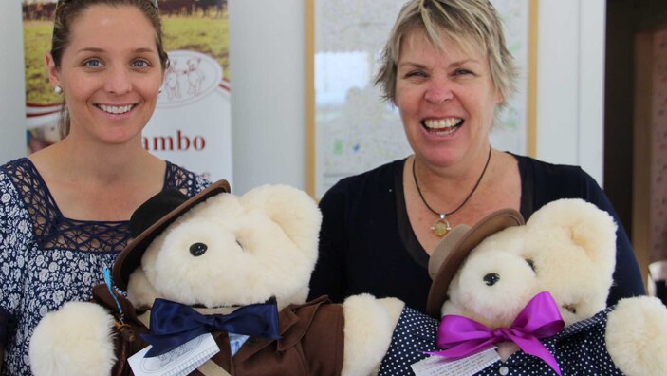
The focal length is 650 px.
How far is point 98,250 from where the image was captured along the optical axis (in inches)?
45.2

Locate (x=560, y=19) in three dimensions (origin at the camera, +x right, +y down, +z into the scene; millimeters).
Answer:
(878, -653, 2570)

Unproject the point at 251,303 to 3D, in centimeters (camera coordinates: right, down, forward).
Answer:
(-11, 16, 91)

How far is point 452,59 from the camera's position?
4.12ft

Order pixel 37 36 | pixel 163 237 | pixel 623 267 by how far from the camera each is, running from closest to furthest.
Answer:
pixel 163 237 < pixel 623 267 < pixel 37 36

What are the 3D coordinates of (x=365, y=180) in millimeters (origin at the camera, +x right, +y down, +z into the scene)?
(71, -16, 1446)

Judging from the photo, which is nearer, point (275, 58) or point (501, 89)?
point (501, 89)

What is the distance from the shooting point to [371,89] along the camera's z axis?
2605 mm

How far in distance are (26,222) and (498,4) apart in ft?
6.52

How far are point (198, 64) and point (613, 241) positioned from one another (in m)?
1.72

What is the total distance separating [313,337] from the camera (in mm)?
948

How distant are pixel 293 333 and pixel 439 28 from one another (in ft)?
2.13

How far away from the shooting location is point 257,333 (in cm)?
89

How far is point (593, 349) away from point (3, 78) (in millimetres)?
2396

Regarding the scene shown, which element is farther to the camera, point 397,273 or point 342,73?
point 342,73

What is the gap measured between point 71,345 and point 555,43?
223cm

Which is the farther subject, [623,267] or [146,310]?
[623,267]

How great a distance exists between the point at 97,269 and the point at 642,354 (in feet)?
2.87

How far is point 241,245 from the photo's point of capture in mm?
939

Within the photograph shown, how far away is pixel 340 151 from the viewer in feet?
8.54

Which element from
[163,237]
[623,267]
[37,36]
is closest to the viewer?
[163,237]

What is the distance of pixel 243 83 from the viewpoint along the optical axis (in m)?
2.58

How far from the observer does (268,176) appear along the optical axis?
2616mm
